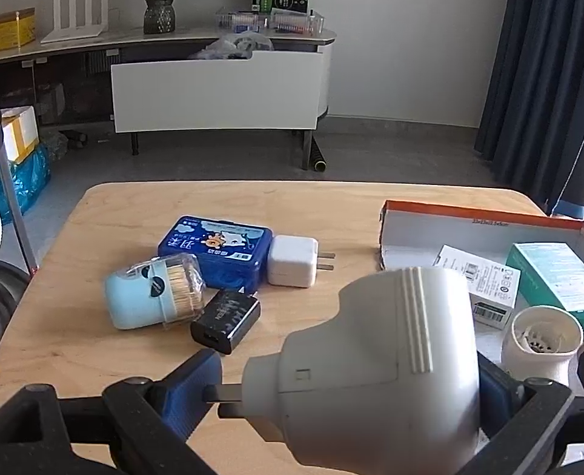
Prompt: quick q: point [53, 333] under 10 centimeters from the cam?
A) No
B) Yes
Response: A)

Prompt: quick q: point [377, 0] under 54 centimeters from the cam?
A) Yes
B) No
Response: B)

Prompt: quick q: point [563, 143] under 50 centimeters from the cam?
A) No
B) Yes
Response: A)

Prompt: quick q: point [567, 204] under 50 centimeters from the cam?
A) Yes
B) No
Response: B)

